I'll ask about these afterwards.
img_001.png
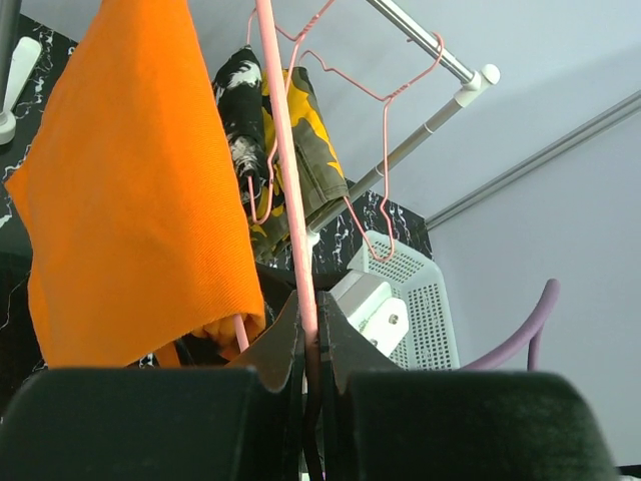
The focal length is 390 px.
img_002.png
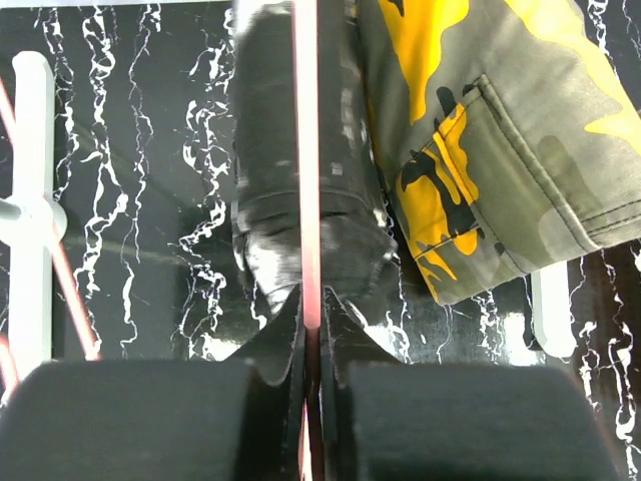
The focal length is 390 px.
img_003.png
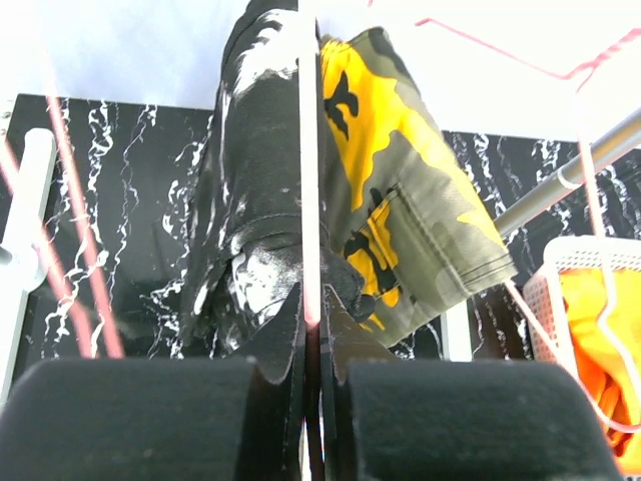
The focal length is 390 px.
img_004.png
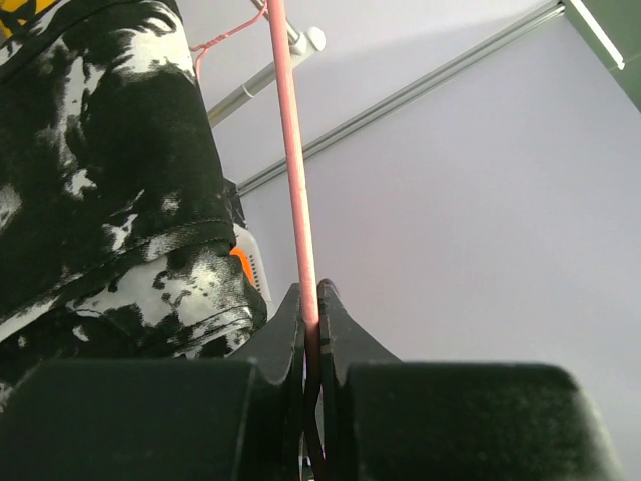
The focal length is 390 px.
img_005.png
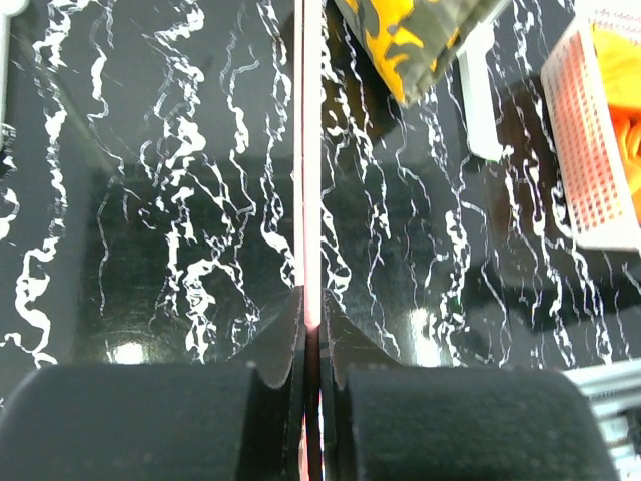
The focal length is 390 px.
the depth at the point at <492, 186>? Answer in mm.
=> 501 millimeters
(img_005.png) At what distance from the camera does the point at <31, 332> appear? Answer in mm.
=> 327 millimeters
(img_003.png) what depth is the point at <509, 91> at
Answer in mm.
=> 597 millimeters
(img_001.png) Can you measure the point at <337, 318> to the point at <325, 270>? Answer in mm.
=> 749 millimeters
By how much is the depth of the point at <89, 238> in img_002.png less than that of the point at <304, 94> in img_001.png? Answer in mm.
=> 231 millimeters
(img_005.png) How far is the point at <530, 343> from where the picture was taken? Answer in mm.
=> 460 millimeters
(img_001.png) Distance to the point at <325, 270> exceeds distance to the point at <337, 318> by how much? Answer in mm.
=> 749 millimeters
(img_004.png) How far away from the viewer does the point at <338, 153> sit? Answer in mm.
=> 1084 millimeters
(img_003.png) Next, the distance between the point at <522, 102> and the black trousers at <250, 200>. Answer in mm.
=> 613 millimeters
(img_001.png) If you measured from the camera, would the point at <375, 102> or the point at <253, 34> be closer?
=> the point at <253, 34>
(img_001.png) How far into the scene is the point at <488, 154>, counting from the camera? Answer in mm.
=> 1025 millimeters
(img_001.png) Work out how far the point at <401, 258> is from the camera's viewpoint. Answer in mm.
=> 930 millimeters
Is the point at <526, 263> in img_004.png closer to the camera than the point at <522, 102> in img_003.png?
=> no
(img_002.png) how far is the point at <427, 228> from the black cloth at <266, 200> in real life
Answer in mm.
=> 194 millimeters
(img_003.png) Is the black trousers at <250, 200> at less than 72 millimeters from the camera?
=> no
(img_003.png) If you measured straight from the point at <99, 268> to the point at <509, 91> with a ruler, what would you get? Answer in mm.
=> 634 millimeters
